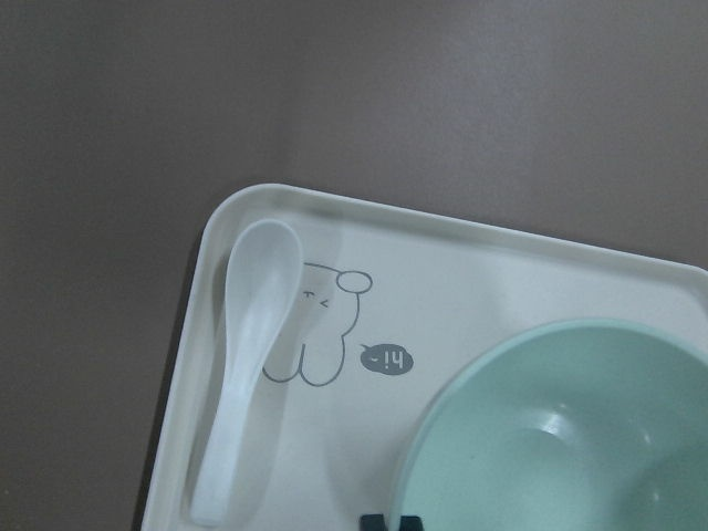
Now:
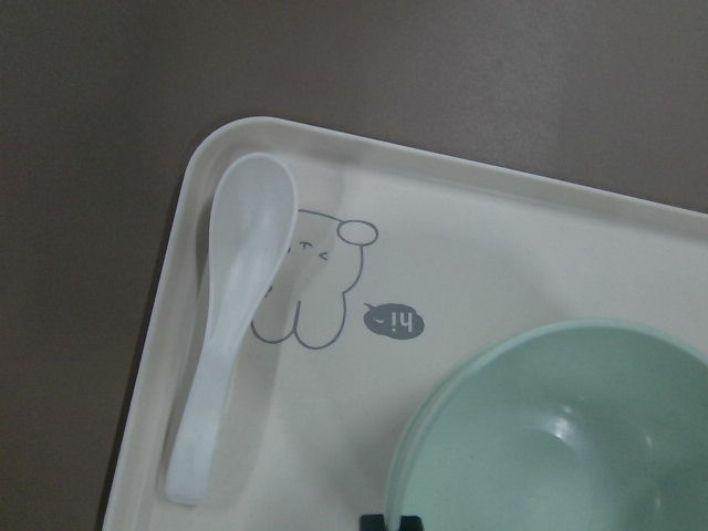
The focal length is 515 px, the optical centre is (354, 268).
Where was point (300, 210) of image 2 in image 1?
[304, 264]
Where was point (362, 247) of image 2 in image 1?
[358, 294]
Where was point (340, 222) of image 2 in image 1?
[338, 273]
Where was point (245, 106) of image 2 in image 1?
[253, 171]
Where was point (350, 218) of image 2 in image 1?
[347, 269]
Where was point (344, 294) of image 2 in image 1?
[343, 337]
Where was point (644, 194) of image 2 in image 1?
[606, 240]
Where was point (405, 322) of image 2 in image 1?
[396, 360]
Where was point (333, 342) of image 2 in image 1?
[334, 380]
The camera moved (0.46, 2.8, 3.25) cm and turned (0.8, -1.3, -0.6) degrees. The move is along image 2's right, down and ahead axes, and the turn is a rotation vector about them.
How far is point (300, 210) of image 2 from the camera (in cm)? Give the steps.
Match in image 1: (304, 264)
Lens distortion: small
Without the rotation = (304, 264) rotated by (-0.8, 1.3, 0.6) degrees = (316, 271)
Disparity in y = 271 - 210 = 61 px
Pixels from centre = 271 - 268 = 3 px
Depth = (focal length * move down - pixels from centre * move ahead) / disparity = (515 * 2.8 - 3 * 3.25) / 61 = (1442 - 9.75) / 61 = 1432.25 / 61 = 23.5 cm
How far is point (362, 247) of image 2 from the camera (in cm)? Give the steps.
Match in image 1: (358, 294)
Lens distortion: small
Without the rotation = (358, 294) rotated by (-0.8, 1.3, 0.6) degrees = (369, 301)
Disparity in y = 301 - 247 = 54 px
Pixels from centre = 301 - 268 = 33 px
Depth = (focal length * move down - pixels from centre * move ahead) / disparity = (515 * 2.8 - 33 * 3.25) / 54 = (1442 - 107.25) / 54 = 1334.75 / 54 = 24.7 cm
